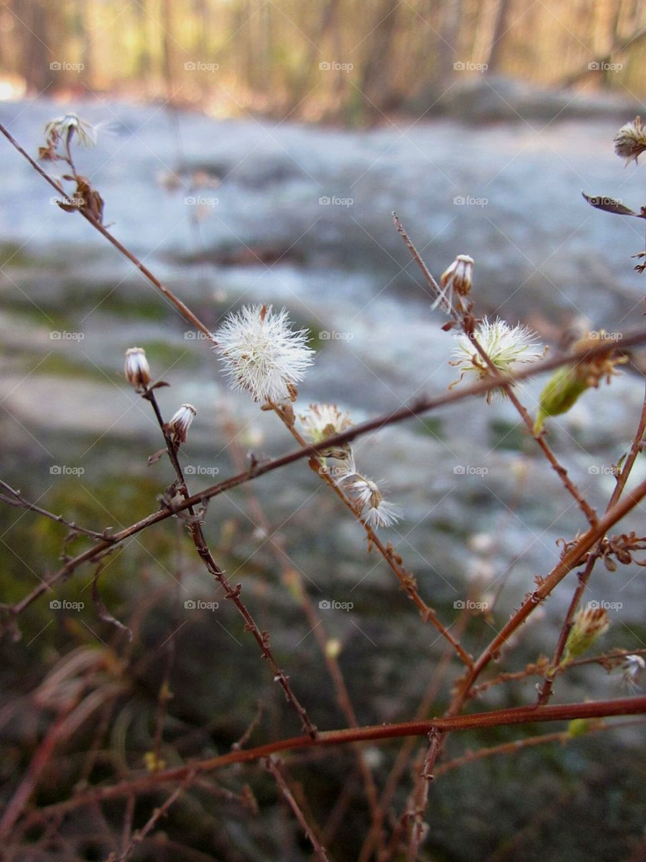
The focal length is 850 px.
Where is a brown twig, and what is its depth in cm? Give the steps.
Pixel: (223, 578)
Edges: (143, 396), (311, 735)
Size in the image = sqrt((311 - 143)**2 + (735 - 396)**2) = 378 px
Physical size ~ 5.0 cm
Depth = focal length * physical size / size in the image = 850 * 5.0 / 378 = 11.2 cm
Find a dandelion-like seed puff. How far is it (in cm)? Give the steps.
Pixel: (264, 353)
Edges: (233, 314), (295, 396)
Size in the image = sqrt((295 - 233)**2 + (396 - 314)**2) = 103 px
Physical size ~ 1.5 cm
Depth = focal length * physical size / size in the image = 850 * 1.5 / 103 = 12.4 cm
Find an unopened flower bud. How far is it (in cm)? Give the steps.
Pixel: (577, 378)
Edges: (534, 423), (614, 343)
Size in the image = sqrt((614 - 534)**2 + (423 - 343)**2) = 113 px
Physical size ~ 1.4 cm
Depth = focal length * physical size / size in the image = 850 * 1.4 / 113 = 10.5 cm
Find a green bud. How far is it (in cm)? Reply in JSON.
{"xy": [560, 394], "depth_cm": 10.6}
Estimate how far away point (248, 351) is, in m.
0.124
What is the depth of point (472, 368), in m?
0.119
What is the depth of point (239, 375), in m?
0.123
